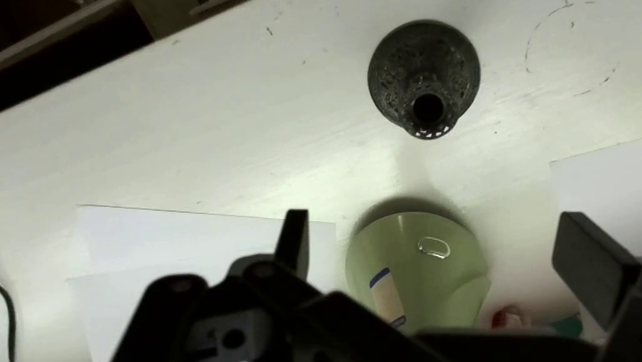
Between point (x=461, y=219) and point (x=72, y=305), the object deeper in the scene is point (x=72, y=305).
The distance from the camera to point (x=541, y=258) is 45.2 cm.
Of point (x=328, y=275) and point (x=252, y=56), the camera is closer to point (x=252, y=56).
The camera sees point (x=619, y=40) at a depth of 35.1 cm.
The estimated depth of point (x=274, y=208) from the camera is 47.1 cm.
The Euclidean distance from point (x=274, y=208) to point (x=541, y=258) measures 27.4 cm.
